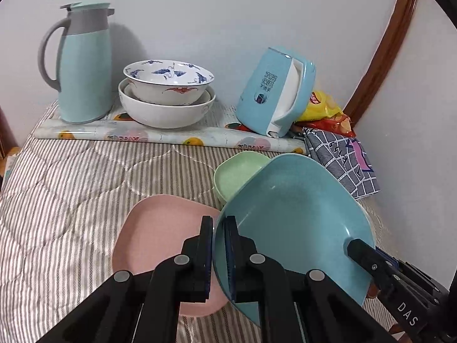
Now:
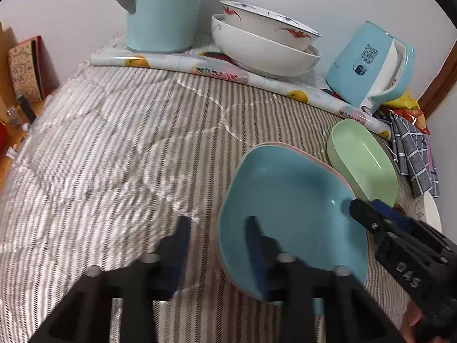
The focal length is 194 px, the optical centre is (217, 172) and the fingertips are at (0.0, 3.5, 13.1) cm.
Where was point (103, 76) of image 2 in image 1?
[45, 149]
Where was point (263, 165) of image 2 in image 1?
[146, 212]
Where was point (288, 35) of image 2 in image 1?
[174, 93]
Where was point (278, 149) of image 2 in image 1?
[154, 199]
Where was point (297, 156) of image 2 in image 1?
[171, 202]
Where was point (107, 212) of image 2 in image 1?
[56, 253]
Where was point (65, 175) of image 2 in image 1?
[28, 230]
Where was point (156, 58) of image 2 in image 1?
[79, 131]
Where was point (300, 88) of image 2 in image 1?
[196, 134]
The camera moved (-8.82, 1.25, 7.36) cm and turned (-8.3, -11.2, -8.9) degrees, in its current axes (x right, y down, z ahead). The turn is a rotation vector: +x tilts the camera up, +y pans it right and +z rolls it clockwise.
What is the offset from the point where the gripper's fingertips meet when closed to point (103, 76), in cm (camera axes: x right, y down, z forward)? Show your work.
Match in image 1: (45, 149)
Lens distortion: too large to triangulate
Depth by eye ≈ 22.0 cm
Right of the camera ≈ -16.5 cm
Down from the camera ≈ -13.9 cm
Offset = (right, down, depth) − fingertips = (-16.5, -13.9, 22.0) − (0.0, 3.5, 13.1) = (-16.5, -17.4, 8.9) cm
Would the fingertips close on that exact spot? no
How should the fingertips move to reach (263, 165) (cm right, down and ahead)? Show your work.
Match in image 1: (146, 212)
Lens distortion: too large to triangulate
Depth by eye ≈ 17.4 cm
Right of the camera = (x − centre x) × depth / focal length = (263 − 217) × 17.4 / 194 = 4.1 cm
Down from the camera = (y − centre y) × depth / focal length = (165 − 172) × 17.4 / 194 = -0.6 cm
Offset = (right, down, depth) − fingertips = (4.1, -0.6, 17.4) − (0.0, 3.5, 13.1) = (4.1, -4.1, 4.3) cm
Would the fingertips close on that exact spot? no
